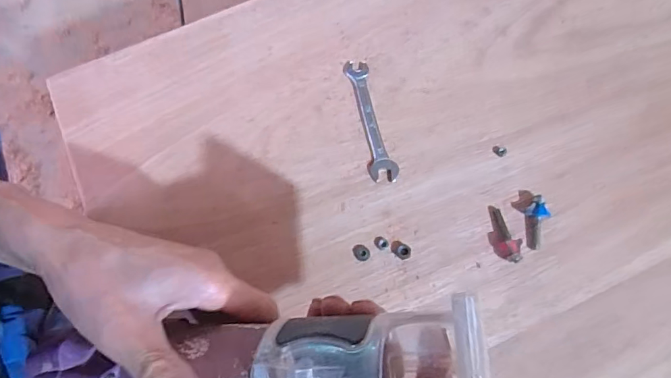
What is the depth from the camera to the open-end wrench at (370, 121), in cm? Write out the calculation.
Edge pixels: (351, 61), (388, 180)
True size across the view ≈ 12.3 cm
Size in pixels = √((388 - 351)² + (180 - 61)²) = 125 px
Focal length ≈ 450 px
Distance = focal length · true size / size in pixels = 450 · 12.3 / 125 = 44.3 cm
